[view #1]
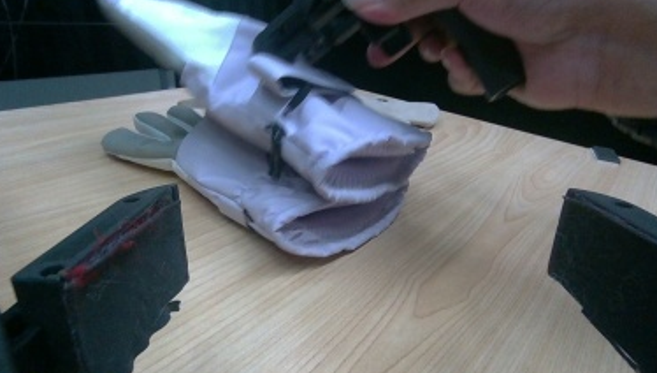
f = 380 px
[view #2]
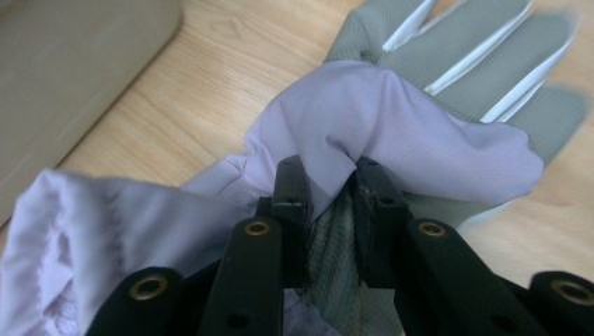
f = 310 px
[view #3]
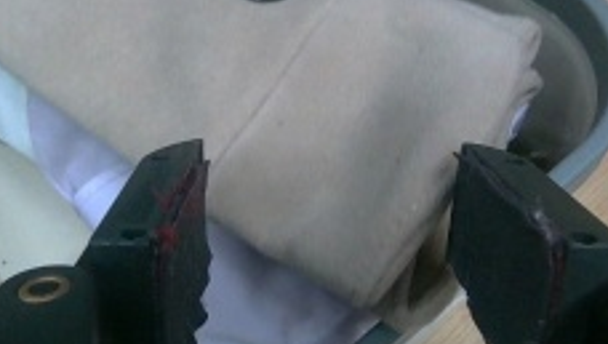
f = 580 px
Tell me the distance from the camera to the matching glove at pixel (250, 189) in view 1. About 22.8 cm
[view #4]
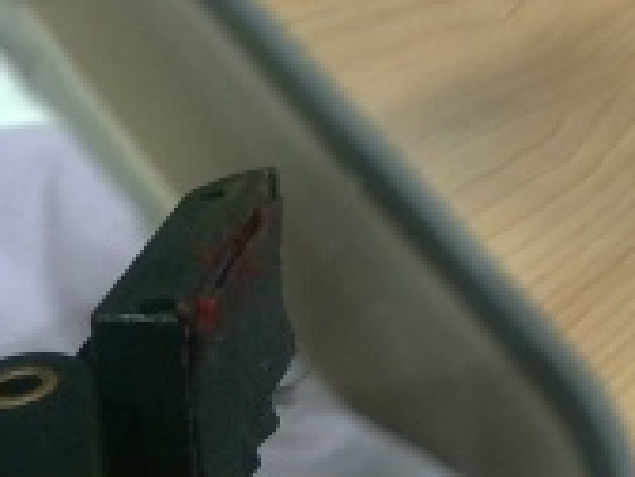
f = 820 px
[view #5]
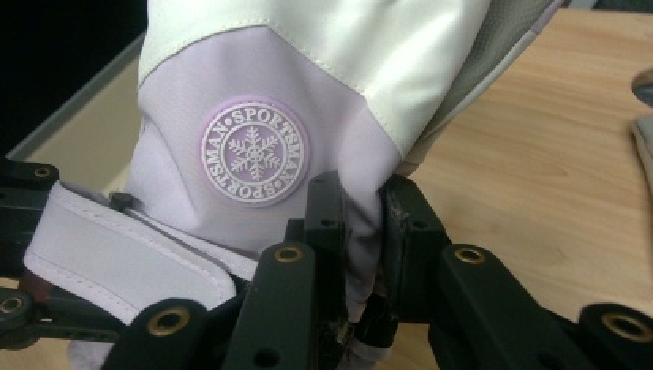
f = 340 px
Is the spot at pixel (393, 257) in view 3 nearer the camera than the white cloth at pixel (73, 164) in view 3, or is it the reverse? The spot at pixel (393, 257) in view 3
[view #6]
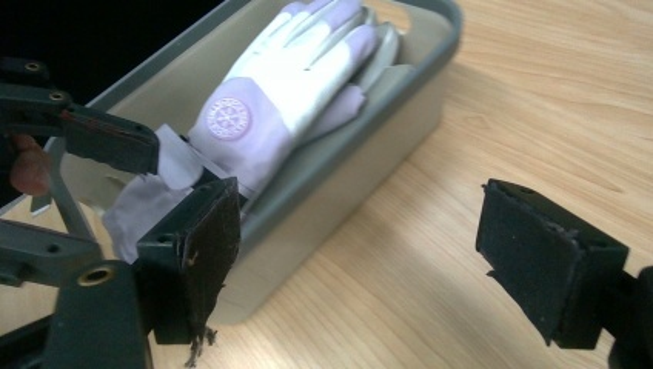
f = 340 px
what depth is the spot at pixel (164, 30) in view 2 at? About 16.9 cm
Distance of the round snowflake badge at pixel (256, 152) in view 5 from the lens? About 8.9 cm
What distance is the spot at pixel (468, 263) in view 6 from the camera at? About 21.4 cm
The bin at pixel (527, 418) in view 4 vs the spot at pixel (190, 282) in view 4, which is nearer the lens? The spot at pixel (190, 282) in view 4
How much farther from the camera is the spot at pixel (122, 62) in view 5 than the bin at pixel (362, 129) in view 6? 17.5 cm
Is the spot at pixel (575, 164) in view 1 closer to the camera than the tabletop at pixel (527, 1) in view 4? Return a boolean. False
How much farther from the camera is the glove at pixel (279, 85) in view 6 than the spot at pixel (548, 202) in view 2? 8.1 cm
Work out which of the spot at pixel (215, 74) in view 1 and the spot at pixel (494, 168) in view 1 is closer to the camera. The spot at pixel (215, 74) in view 1
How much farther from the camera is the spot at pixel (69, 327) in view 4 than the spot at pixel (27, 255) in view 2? 5.8 cm
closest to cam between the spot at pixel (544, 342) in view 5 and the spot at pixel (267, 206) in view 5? The spot at pixel (544, 342) in view 5
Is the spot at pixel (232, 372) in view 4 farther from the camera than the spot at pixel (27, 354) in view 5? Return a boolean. False
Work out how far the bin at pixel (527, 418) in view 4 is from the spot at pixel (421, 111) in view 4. About 15.1 cm
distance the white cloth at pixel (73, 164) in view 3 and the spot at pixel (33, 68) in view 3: About 3.0 cm
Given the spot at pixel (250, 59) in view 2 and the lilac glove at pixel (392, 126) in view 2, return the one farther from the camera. The spot at pixel (250, 59) in view 2
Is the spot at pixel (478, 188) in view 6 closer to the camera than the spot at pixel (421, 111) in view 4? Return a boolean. True
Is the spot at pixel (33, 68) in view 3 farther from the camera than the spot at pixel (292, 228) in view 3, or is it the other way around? The spot at pixel (33, 68) in view 3
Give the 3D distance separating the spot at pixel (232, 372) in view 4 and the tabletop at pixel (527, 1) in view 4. About 27.0 cm
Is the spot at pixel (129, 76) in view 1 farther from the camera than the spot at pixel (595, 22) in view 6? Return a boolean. True
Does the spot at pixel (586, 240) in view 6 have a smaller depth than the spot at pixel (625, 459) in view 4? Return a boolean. True
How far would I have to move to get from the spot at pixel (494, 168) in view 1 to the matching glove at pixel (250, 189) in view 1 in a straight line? About 24.3 cm
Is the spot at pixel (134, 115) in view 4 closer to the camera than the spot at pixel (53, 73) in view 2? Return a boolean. False
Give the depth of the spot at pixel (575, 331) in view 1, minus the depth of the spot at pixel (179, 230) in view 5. 8.7 cm
